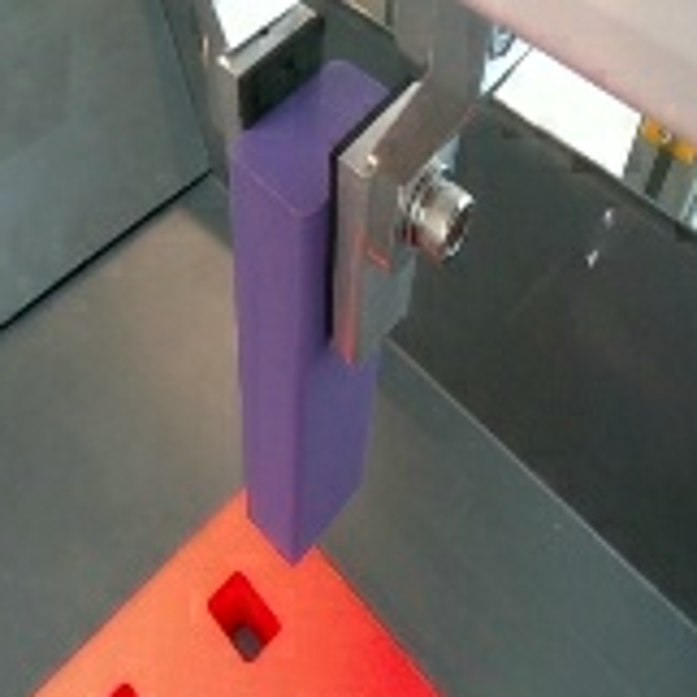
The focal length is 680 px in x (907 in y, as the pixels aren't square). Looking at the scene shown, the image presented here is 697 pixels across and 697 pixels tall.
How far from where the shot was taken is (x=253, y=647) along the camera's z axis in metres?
0.37

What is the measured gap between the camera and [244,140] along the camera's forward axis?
0.13 meters

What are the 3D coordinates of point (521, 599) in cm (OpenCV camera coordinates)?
(10.4, 11.4, 41.2)

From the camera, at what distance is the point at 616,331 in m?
0.40

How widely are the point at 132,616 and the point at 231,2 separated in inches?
10.90

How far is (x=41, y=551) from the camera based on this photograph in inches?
15.91

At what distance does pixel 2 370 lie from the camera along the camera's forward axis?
476 mm

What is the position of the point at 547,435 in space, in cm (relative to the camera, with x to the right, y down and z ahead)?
(12.7, 4.3, 44.7)

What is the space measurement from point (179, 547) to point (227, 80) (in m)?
0.33

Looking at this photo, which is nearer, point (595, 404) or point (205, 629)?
point (205, 629)

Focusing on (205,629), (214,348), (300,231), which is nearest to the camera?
(300,231)

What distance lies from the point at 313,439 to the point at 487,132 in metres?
0.30

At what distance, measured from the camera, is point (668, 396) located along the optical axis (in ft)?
1.27

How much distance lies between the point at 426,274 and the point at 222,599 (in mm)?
223

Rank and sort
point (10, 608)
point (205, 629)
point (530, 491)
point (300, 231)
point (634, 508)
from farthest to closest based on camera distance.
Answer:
point (530, 491) > point (634, 508) > point (10, 608) > point (205, 629) > point (300, 231)

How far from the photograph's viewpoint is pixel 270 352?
5.83 inches

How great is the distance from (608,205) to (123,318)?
33.9 cm

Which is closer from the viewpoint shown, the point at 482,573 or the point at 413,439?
the point at 482,573

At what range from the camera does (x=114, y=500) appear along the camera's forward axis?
427 millimetres

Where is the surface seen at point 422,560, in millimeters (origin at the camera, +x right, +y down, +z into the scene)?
(45, 99, 421)

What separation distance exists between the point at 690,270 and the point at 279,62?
0.991ft

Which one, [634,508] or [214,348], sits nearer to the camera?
[634,508]

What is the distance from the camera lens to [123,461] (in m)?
0.44
